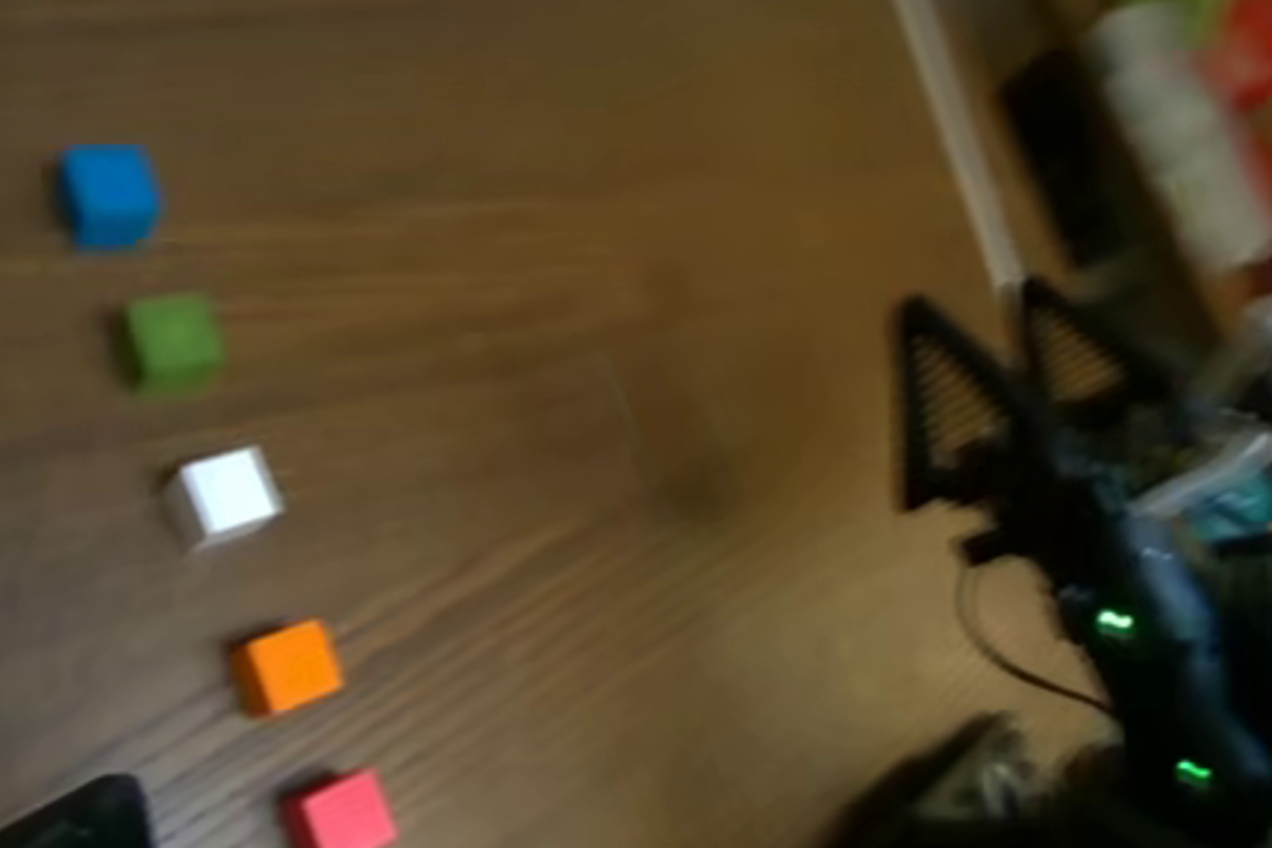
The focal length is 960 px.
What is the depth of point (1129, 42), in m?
1.125
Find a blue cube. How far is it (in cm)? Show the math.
Position in the image: (113, 192)
Opposite edges: (111, 145), (111, 248)
Span in pixels = 248 - 145 = 103 px
Real span ~ 3.7 cm
Distance from the camera = focal length * real span / span in pixels = 960 * 3.7 / 103 = 34.5 cm
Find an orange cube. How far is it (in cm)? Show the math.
Position in the image: (290, 675)
Opposite edges: (240, 686), (334, 652)
Span in pixels = sqrt((334 - 240)**2 + (686 - 652)**2) = 100 px
Real span ~ 3.4 cm
Distance from the camera = focal length * real span / span in pixels = 960 * 3.4 / 100 = 32.6 cm
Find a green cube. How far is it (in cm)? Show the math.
Position in the image: (178, 351)
Opposite edges: (175, 295), (175, 390)
Span in pixels = 390 - 295 = 95 px
Real span ~ 3.5 cm
Distance from the camera = focal length * real span / span in pixels = 960 * 3.5 / 95 = 35.4 cm
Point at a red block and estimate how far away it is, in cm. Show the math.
Position in the image: (343, 825)
Opposite edges: (293, 842), (387, 807)
Span in pixels = sqrt((387 - 293)**2 + (842 - 807)**2) = 100 px
Real span ~ 3.3 cm
Distance from the camera = focal length * real span / span in pixels = 960 * 3.3 / 100 = 31.7 cm
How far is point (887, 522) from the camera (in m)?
0.612
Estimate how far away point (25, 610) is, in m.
0.308
